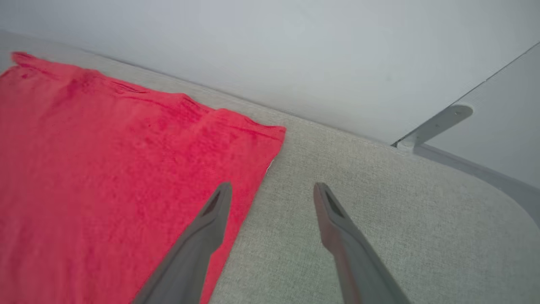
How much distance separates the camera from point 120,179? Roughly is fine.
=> Approx. 20 centimeters.
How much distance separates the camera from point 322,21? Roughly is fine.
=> Approx. 20 centimeters.
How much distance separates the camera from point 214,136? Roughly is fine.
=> Approx. 23 centimeters.
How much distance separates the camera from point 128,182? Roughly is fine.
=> Approx. 20 centimeters.
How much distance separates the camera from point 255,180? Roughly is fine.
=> Approx. 21 centimeters.
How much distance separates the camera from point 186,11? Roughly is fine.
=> Approx. 23 centimeters.
